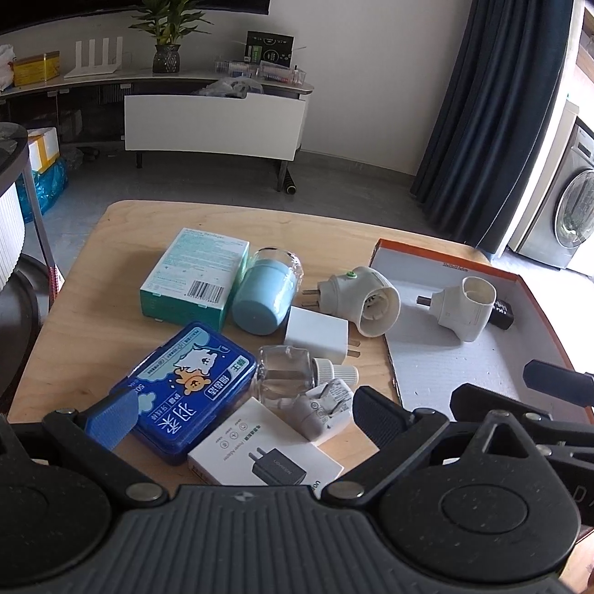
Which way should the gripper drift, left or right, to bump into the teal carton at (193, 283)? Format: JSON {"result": "left"}
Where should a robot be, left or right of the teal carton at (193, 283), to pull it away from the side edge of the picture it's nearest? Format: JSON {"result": "right"}
